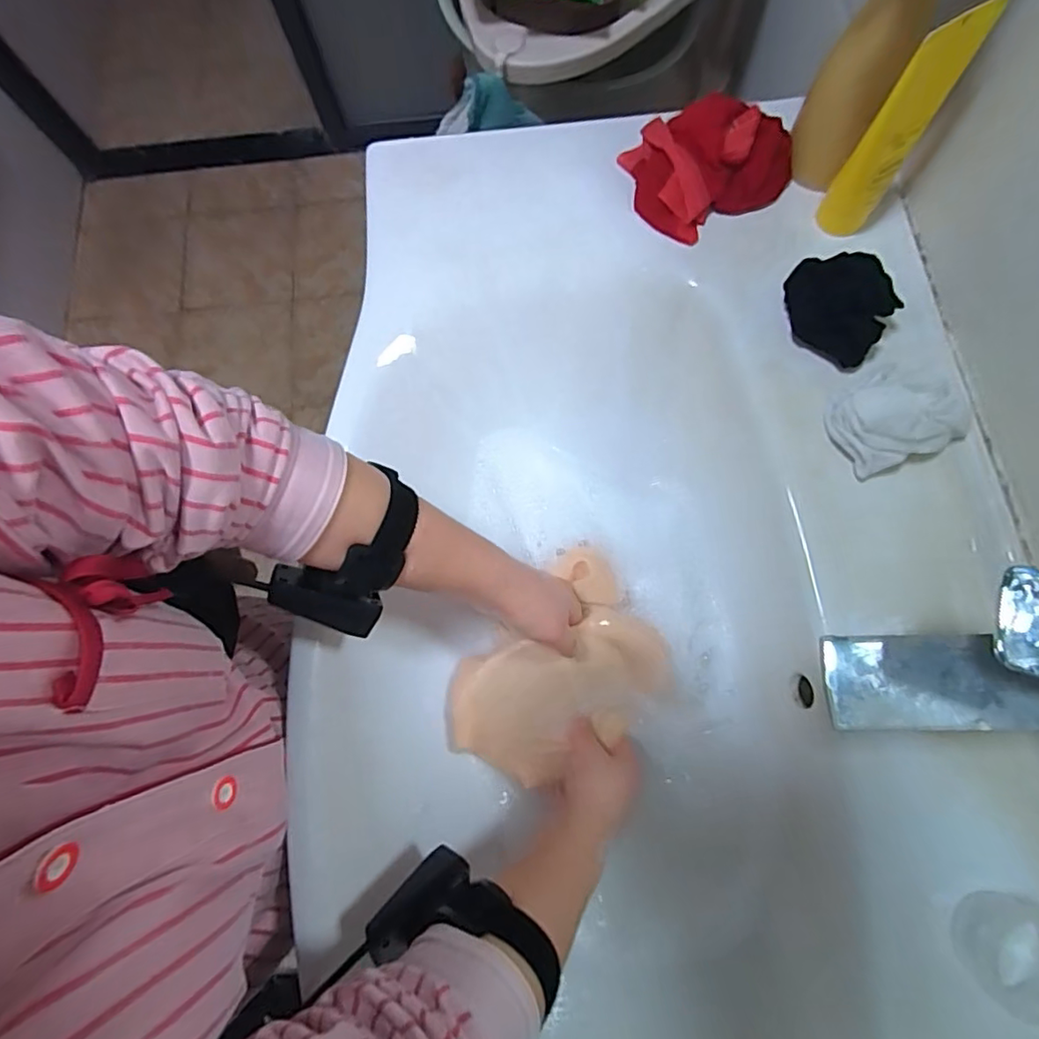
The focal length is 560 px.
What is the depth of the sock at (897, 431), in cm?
40.4
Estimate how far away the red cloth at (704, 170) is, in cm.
46.6
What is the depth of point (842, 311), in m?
0.410
